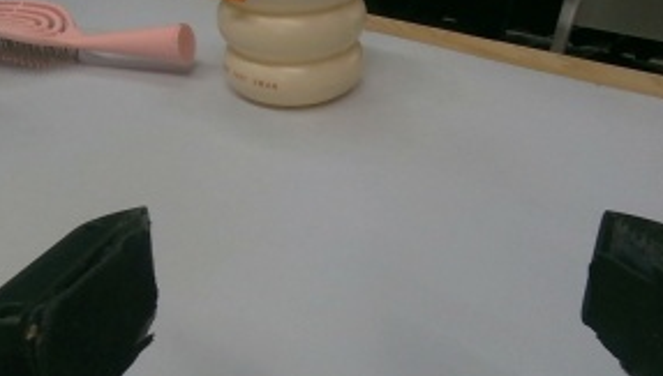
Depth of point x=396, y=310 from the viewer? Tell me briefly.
Measured from the camera, point x=396, y=310 is 21.0 cm away.
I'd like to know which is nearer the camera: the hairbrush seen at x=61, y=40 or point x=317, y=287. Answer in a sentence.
Out of the hairbrush seen at x=61, y=40 and point x=317, y=287, closest to the camera is point x=317, y=287.
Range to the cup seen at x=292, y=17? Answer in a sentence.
The camera's distance to the cup seen at x=292, y=17 comes out to 30.9 cm.
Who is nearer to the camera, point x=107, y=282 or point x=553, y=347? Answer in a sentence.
Between point x=107, y=282 and point x=553, y=347, the one closer to the camera is point x=107, y=282.
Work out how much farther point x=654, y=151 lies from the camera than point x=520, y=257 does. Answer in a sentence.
The additional distance from the camera to point x=654, y=151, beyond point x=520, y=257, is 7.3 cm.
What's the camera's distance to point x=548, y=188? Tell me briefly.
The image puts point x=548, y=188 at a depth of 27.8 cm.
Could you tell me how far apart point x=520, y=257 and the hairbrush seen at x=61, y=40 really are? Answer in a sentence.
The hairbrush seen at x=61, y=40 lies at a distance from point x=520, y=257 of about 36.5 cm.
